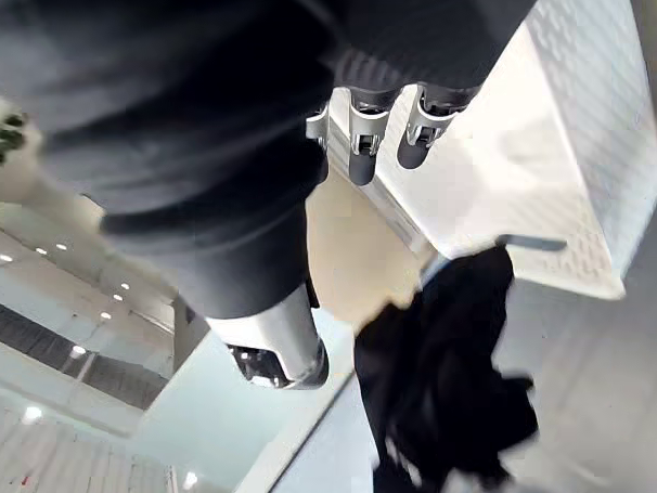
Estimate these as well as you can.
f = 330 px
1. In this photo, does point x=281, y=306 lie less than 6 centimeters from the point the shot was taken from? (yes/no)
no
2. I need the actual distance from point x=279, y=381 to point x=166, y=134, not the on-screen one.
10.0 centimeters
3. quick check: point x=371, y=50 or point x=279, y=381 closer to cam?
point x=371, y=50
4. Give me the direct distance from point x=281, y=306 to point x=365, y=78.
6.6 centimeters
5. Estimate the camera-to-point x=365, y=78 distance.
7.9 centimeters
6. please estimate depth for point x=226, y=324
10.2 centimeters
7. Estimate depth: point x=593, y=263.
31.0 centimeters
